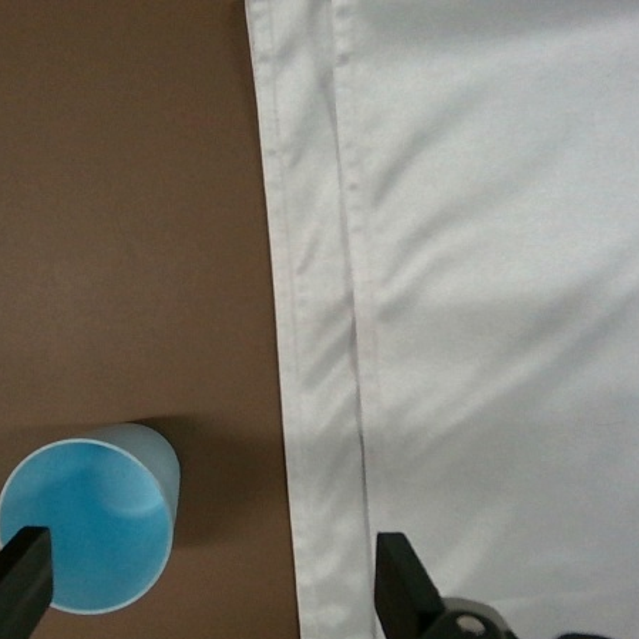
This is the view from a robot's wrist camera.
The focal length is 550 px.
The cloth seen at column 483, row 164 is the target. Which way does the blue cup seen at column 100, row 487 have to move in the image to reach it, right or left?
right
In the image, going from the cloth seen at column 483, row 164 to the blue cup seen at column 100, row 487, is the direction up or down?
down
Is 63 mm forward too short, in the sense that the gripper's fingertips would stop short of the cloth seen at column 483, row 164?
yes
